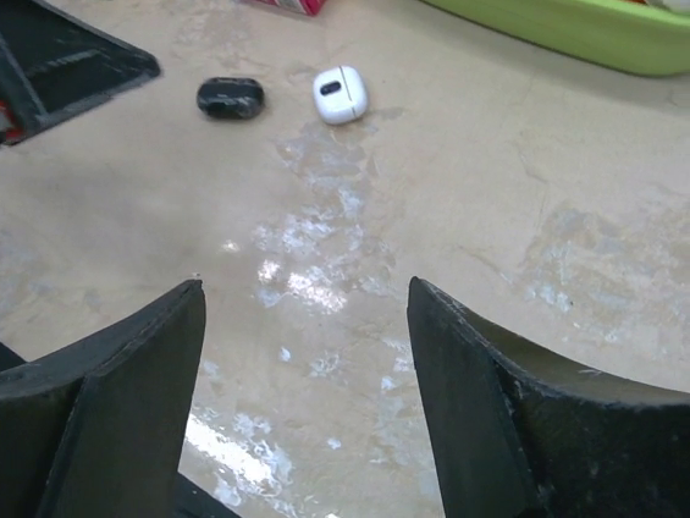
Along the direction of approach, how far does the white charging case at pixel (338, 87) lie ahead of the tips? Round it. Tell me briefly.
Roughly 11 inches.
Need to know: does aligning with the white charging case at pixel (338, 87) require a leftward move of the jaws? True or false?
false
